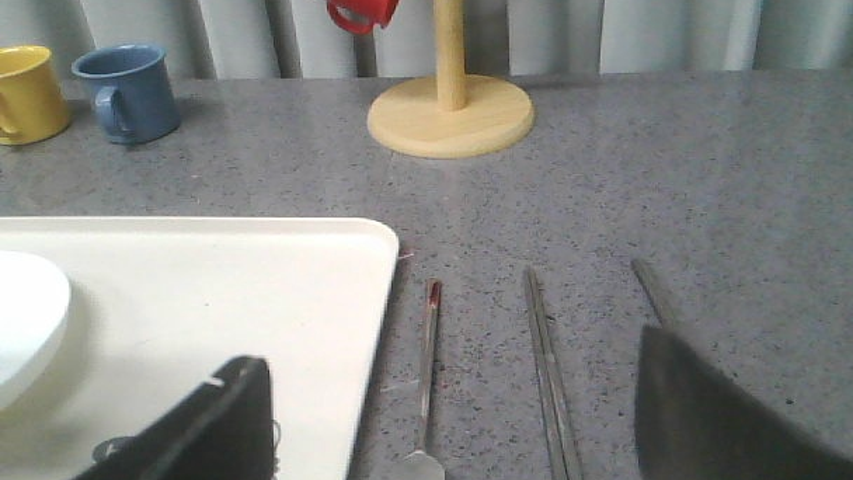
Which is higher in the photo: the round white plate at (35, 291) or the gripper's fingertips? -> The round white plate at (35, 291)
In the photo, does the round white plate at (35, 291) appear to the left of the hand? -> Yes
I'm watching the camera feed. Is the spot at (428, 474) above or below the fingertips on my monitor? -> Below
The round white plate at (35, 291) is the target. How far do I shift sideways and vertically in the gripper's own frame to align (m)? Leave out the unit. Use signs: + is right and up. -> [-0.249, -0.120]
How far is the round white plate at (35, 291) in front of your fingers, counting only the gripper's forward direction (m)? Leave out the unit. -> 0.274
